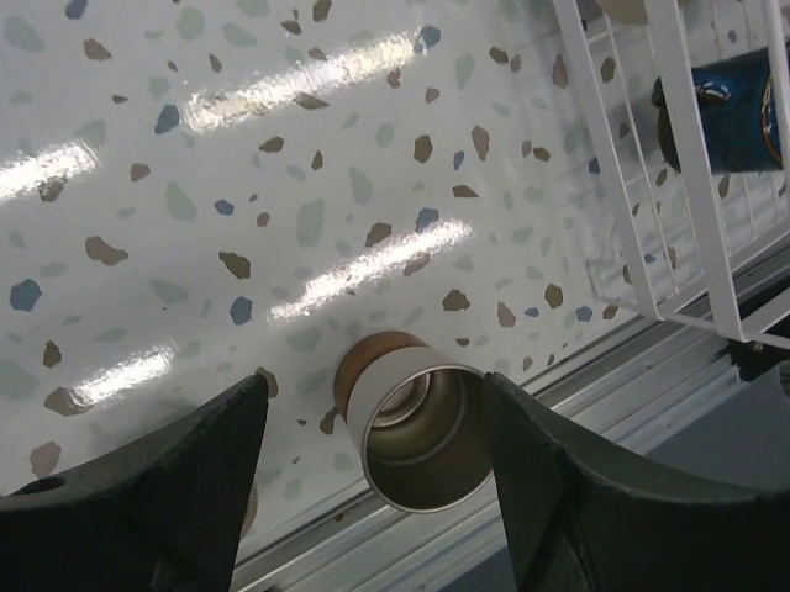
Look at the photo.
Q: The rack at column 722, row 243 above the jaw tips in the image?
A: Yes.
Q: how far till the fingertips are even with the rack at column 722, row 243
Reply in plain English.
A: Counting only the direction the gripper points, the rack at column 722, row 243 is ahead of the jaw tips by 99mm.
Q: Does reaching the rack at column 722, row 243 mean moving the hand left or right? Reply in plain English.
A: From the hand's current position, the rack at column 722, row 243 is to the right.
